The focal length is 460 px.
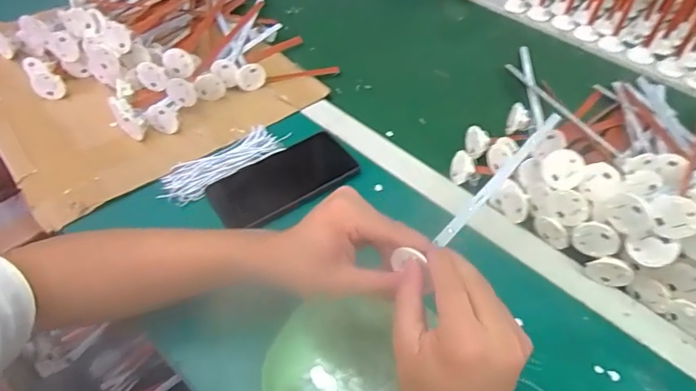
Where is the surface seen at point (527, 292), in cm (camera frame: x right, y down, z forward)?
(16.9, 9.2, 43.9)

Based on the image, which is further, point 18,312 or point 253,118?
point 253,118

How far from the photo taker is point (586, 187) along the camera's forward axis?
45.9 cm

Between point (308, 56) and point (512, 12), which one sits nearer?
point (308, 56)

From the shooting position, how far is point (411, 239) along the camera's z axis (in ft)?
1.095

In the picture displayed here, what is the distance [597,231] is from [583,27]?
1.537 feet

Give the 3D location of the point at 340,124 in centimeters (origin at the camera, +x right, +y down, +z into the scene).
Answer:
(-1.0, -8.9, 58.3)

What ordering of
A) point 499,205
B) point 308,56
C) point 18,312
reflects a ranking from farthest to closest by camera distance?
1. point 308,56
2. point 499,205
3. point 18,312

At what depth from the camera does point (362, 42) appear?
76.7 centimetres

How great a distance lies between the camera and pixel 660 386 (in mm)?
391

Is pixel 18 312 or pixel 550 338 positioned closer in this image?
pixel 18 312

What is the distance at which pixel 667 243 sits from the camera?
400 mm

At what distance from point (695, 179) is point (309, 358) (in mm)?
400

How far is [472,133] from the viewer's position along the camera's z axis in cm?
56.2

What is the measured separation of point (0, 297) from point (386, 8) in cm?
70.7

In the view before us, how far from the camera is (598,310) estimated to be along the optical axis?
1.439ft

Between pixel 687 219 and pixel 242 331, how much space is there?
37.9cm

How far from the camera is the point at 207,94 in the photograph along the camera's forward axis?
0.593 meters

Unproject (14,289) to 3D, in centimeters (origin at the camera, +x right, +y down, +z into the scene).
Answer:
(-24.5, 6.9, 34.2)

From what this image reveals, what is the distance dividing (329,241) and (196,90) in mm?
340

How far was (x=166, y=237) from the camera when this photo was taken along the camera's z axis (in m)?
0.382

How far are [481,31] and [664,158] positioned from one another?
41.1cm

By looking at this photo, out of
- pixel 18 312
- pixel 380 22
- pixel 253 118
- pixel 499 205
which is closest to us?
pixel 18 312
